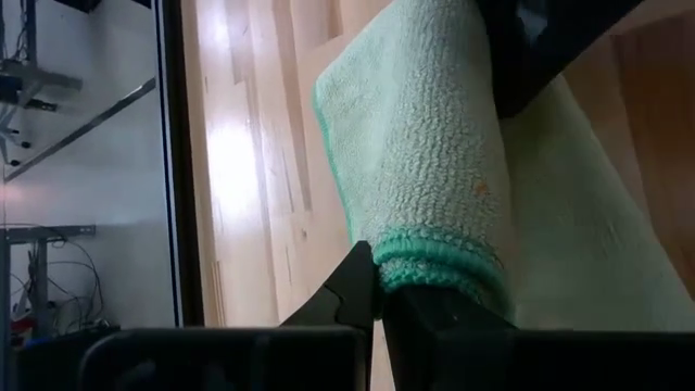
Weighing pixel column 472, row 138 against pixel column 133, row 133 for camera distance, the nearer is pixel column 472, row 138.
The front-to-back separation from pixel column 661, row 189 back to pixel column 123, row 16 is 6.5 feet.
When pixel column 26, row 318 and pixel column 421, row 289 are compared by camera distance, the farther is pixel column 26, row 318.
